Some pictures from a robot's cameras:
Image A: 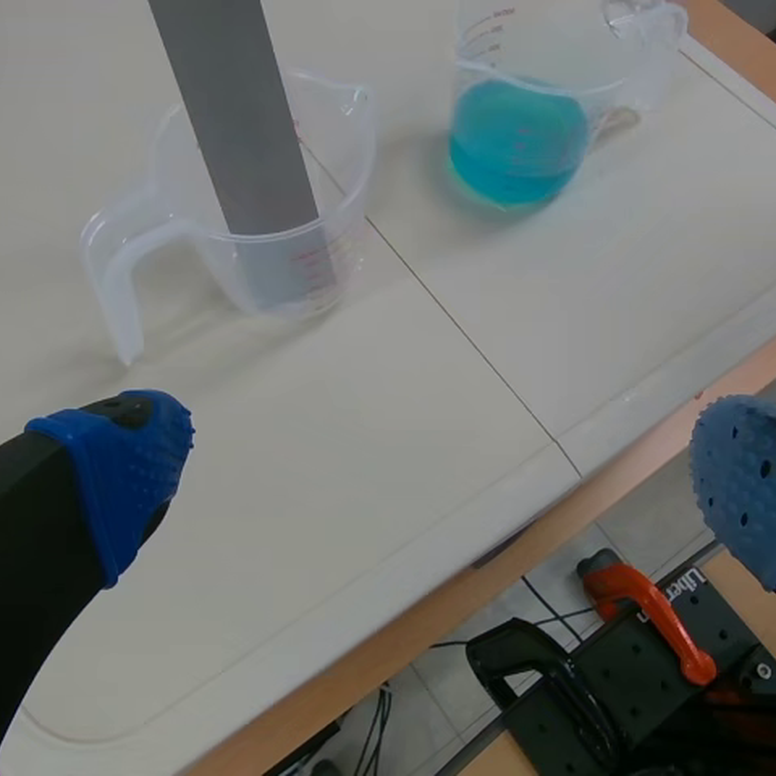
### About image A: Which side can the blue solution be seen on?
Right

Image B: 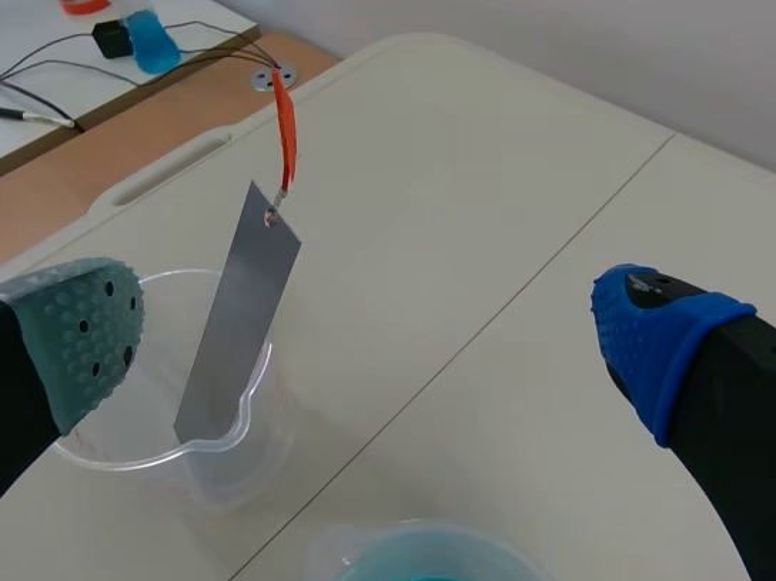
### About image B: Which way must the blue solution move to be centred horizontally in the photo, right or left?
Right

